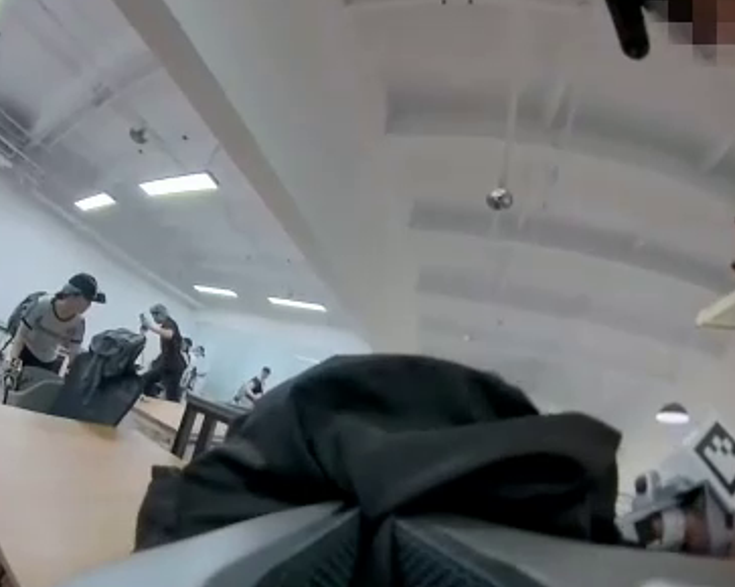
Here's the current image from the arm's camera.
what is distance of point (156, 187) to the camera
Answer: about 311 cm
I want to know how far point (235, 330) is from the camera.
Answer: about 632 cm
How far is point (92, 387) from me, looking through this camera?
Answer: about 112 cm
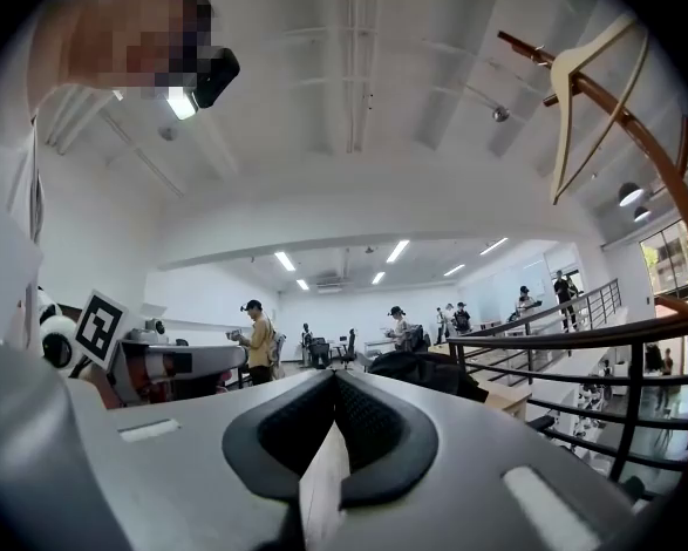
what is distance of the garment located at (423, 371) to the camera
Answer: about 42 cm
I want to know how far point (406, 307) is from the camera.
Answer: about 562 cm
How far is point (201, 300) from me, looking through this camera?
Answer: about 285 cm
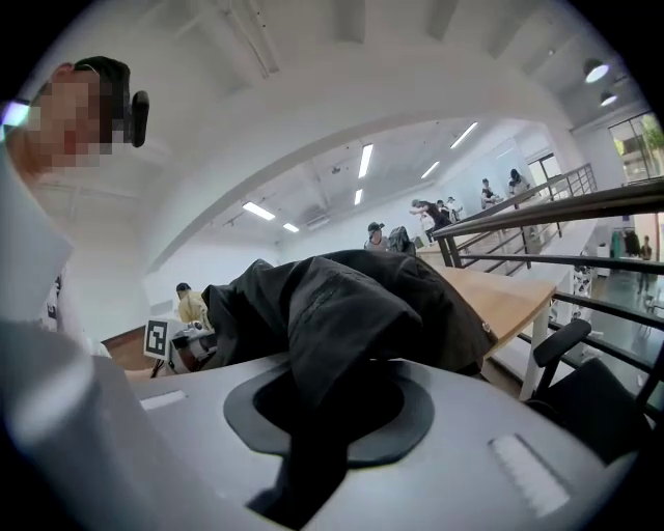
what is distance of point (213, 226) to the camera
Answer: about 341 cm
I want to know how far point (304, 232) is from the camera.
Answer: about 587 cm
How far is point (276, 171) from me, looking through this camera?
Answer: about 136 cm
